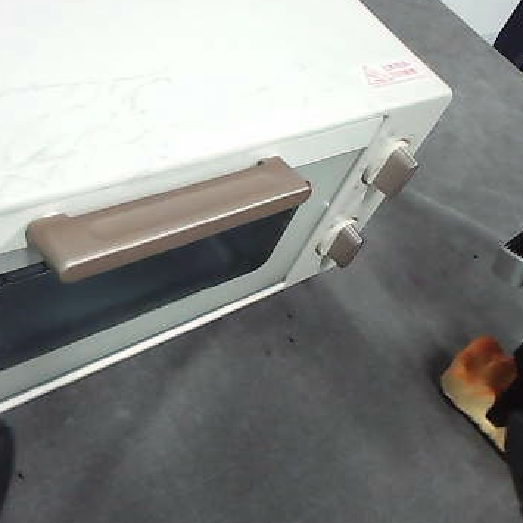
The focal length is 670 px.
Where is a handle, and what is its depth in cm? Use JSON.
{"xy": [81, 245], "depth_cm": 25.8}
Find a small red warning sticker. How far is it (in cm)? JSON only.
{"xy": [383, 74], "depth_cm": 39.4}
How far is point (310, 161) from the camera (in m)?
0.365
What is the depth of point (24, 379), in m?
0.370
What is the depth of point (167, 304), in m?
0.410
